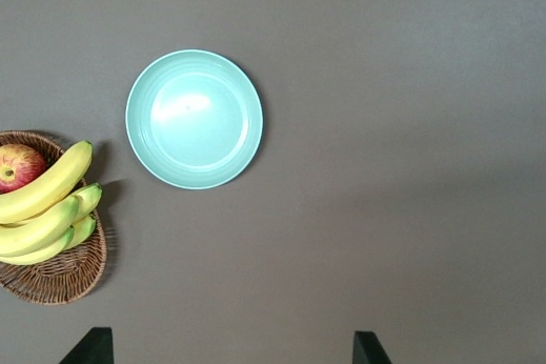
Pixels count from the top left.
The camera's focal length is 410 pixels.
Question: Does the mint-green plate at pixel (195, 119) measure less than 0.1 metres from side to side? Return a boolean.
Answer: false

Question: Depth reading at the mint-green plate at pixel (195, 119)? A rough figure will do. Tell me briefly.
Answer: I'd estimate 0.60 metres.

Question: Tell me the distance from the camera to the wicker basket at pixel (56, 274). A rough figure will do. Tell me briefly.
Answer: The depth is 0.66 metres.

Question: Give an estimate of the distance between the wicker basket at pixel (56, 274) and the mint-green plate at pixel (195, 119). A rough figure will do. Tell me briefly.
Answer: approx 0.34 metres

